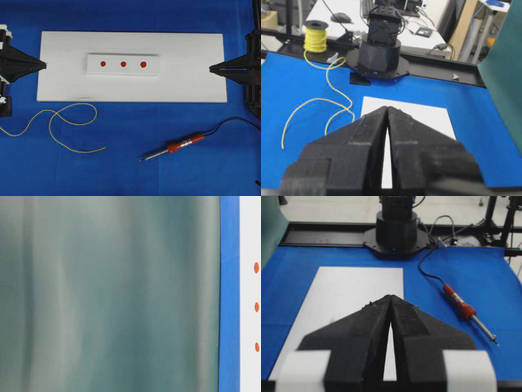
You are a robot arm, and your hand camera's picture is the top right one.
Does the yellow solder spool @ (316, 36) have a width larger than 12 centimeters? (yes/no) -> No.
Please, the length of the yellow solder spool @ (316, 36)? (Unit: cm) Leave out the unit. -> 9.2
